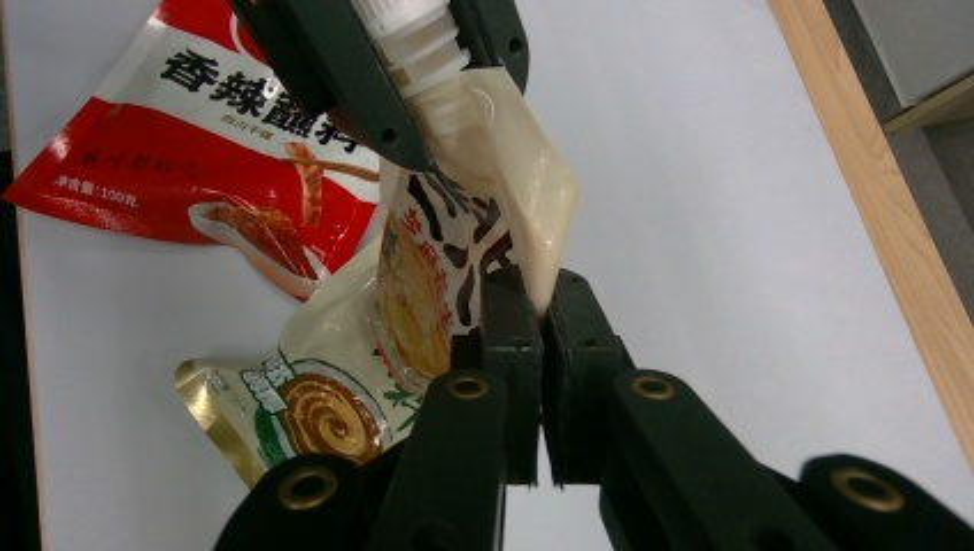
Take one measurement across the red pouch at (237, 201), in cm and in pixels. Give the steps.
Physical span ≈ 15.5 cm
Endpoints: (100, 88), (327, 275)
Span in pixels = √((327 − 100)² + (275 − 88)²) = 294 px
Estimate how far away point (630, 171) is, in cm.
32.1
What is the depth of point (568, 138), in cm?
31.7
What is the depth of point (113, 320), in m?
0.233
